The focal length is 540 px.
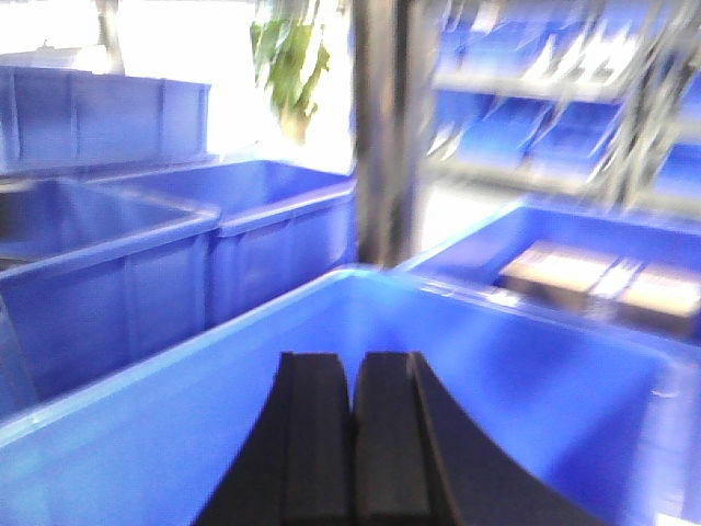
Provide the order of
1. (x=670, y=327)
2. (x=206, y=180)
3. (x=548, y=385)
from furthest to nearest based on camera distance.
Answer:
(x=206, y=180), (x=670, y=327), (x=548, y=385)

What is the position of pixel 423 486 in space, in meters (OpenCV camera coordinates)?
(0.011, 0.034, 0.078)

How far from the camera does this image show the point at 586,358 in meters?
0.47

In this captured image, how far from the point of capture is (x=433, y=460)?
0.08 m

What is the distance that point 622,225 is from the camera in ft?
2.88

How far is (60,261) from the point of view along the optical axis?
1.735 feet

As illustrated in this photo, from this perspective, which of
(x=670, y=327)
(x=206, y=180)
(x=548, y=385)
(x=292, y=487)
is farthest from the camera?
(x=206, y=180)

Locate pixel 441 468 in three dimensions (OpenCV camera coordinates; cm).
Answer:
(1.3, 3.0, 7.5)

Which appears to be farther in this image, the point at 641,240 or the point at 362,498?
the point at 641,240

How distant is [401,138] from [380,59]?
0.12 metres

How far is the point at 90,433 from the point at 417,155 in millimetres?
627

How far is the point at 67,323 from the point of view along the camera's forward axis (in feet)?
1.83

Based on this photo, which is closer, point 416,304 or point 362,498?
point 362,498

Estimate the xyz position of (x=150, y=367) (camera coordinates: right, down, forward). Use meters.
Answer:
(-0.137, 0.084, 0.376)

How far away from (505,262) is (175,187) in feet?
1.98

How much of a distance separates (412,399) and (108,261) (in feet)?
1.80

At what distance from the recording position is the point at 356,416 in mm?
94

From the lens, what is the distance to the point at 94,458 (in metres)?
0.35

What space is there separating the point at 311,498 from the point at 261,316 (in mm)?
399

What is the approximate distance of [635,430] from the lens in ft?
1.50

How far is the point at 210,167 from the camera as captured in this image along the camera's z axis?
106.8 centimetres

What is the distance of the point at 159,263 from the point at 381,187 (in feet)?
1.21

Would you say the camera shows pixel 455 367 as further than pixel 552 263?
No
